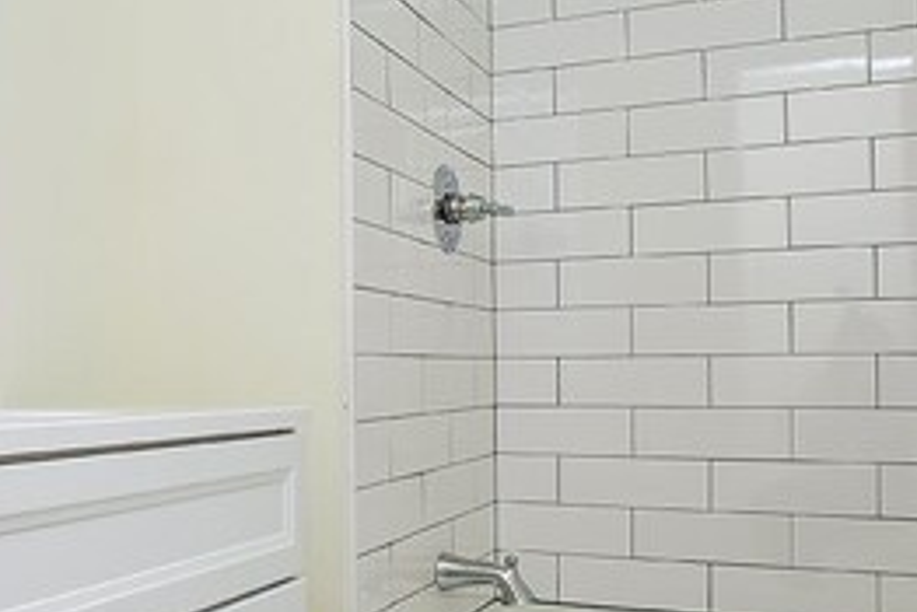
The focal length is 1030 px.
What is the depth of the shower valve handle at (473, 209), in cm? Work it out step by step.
Endpoints: (431, 211), (514, 212)
True span ≈ 16.2 cm
Span in the image = √((514 - 431)² + (212 - 211)²) = 83 px
Depth = focal length × true span / span in the image = 1030 × 16.2 / 83 = 201.0 cm
